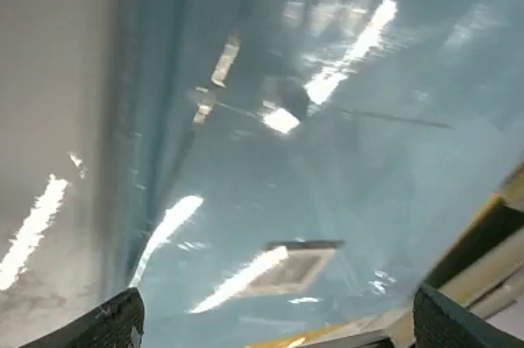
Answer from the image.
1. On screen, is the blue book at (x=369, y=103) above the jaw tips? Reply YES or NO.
YES.
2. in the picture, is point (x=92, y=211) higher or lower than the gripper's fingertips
In the picture, point (x=92, y=211) appears higher than the gripper's fingertips.
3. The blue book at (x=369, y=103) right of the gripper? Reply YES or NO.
YES
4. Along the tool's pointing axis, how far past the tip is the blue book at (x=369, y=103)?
Around 33 millimetres to go.
